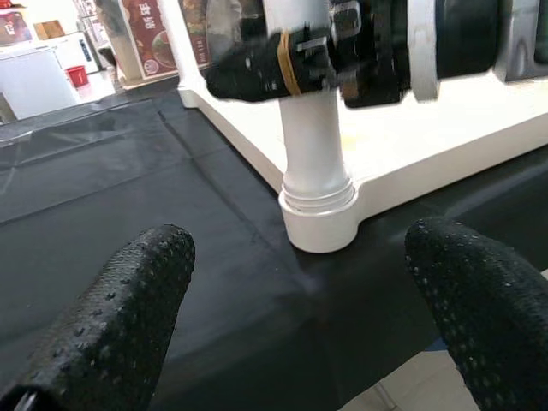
[request] What's the distance between point <431, 306> and the leg socket near <318, 217>?
1. 9.1 inches 2. 4.6 inches
[reply] 2
[request] Determine whether the leg socket near <318, 217> is positioned farther from the camera than point <253, 142>.
1. No 2. Yes
[reply] 1
[request] Give me the range from the camera to point <223, 252>.
1. 19.0 inches 2. 2.4 inches 3. 9.5 inches 4. 4.8 inches
[reply] 3
[request] Depth-wise, which is further back, point <431, 306> or point <361, 332>?
1. point <361, 332> 2. point <431, 306>
[reply] 1
[request] Point <37, 189> or point <349, 43>, farther from camera?
1. point <349, 43> 2. point <37, 189>
[reply] 2
[request] what depth is point <386, 38> at
1. 16.1 inches 2. 2.9 inches 3. 9.1 inches 4. 5.1 inches
[reply] 4
